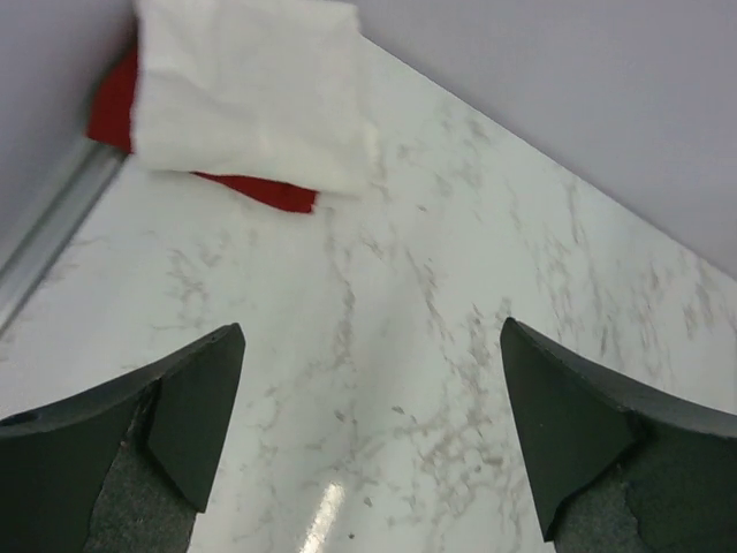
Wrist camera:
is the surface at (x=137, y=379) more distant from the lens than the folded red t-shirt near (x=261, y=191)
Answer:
No
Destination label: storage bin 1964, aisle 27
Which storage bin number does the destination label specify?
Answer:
The label specifies storage bin 1964.
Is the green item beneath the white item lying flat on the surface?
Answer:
The item beneath the white one is red rather than green, and it appears to lie flat on the surface.
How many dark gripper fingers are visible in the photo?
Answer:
Two dark gripper fingers are visible.
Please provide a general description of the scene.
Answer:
The photo looks down on a pale, marble-patterned surface bordered by plain grey panels. Flat, fabric-like items are stacked near the top left, beside a metallic strip along the left edge. Dark gripper fingers extend into view from the lower corners.
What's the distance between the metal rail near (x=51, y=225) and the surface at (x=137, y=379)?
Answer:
40 cm
